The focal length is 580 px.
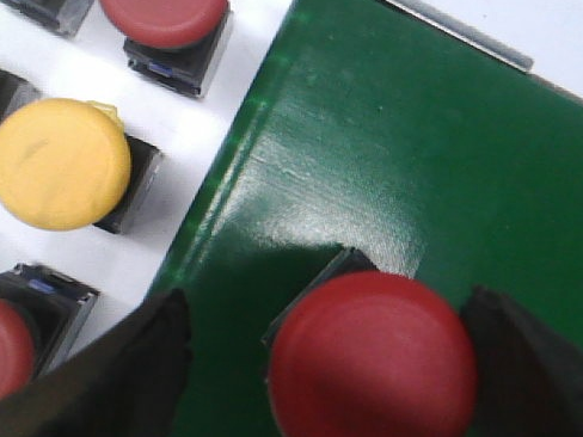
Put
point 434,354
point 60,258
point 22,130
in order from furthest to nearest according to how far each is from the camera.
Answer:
1. point 60,258
2. point 22,130
3. point 434,354

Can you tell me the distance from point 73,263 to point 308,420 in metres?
0.160

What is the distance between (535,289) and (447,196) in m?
0.042

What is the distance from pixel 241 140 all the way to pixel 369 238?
50 mm

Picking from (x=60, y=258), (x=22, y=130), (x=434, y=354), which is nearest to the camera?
(x=434, y=354)

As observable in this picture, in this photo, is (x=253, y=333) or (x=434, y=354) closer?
(x=434, y=354)

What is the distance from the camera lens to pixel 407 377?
109 mm

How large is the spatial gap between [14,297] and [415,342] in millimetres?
150

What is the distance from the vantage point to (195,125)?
0.247 metres

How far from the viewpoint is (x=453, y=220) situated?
0.185m

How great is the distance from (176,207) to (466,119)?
0.404ft

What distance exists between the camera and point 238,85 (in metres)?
0.249

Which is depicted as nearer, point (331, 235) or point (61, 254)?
point (331, 235)

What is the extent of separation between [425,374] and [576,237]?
107mm

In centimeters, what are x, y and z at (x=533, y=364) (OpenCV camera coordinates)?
(3.8, 2.3, 9.1)

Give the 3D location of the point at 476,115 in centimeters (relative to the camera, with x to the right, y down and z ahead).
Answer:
(6.0, -3.3, 18.6)

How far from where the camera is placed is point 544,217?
18.8 centimetres

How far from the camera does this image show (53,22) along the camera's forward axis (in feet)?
0.742

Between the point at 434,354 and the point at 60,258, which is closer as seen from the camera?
the point at 434,354

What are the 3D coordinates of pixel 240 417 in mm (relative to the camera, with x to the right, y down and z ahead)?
(-15, 59, 179)

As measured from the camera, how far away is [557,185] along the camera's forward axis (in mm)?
188

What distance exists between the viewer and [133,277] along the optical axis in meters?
0.244

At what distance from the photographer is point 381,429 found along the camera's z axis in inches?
4.35
